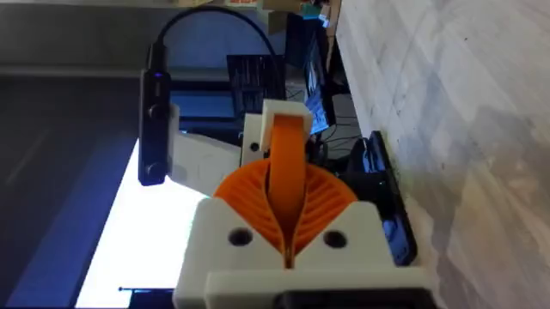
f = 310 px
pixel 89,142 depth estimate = 3.28 m.
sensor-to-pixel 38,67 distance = 3.69 m.
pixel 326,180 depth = 0.15 m.
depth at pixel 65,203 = 2.80 m.
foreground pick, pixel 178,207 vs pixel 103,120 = Pixel 178,207.
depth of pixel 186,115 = 3.74 m.
